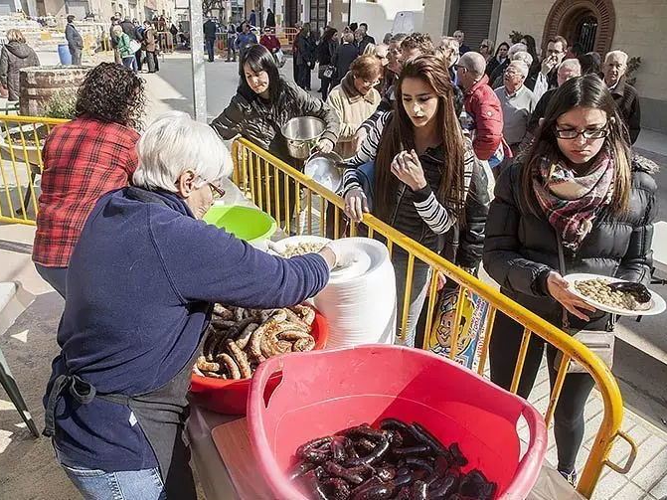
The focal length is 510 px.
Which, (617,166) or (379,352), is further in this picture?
(617,166)

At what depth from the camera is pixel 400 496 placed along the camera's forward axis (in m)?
1.47

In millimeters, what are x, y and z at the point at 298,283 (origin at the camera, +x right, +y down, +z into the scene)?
(-112, 109, 1642)

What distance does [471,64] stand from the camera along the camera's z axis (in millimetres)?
5382

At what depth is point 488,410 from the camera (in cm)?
164

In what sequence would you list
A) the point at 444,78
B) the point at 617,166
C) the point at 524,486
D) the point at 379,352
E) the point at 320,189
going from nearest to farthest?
the point at 524,486
the point at 379,352
the point at 617,166
the point at 444,78
the point at 320,189

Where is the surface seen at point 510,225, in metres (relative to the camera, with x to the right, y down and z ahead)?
(0.82, -0.12, 2.38)

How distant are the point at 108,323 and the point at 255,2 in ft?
153

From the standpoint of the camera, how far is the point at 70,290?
1546mm

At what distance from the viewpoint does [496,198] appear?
2434 mm

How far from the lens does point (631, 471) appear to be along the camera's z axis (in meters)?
2.94

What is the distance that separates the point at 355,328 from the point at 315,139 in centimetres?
233

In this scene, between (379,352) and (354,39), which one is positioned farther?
(354,39)

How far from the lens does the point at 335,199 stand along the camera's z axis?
2930 millimetres

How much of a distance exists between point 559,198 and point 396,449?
4.12 feet

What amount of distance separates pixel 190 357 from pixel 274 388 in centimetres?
33

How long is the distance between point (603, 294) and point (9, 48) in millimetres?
10362

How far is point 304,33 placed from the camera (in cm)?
1645

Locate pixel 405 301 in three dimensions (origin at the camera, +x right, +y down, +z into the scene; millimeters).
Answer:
(379, 274, 2709)

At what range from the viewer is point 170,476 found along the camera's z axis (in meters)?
1.73

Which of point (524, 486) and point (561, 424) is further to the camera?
point (561, 424)

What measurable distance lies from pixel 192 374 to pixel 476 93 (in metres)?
4.17

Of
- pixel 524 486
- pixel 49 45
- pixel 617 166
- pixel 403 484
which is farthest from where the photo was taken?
pixel 49 45
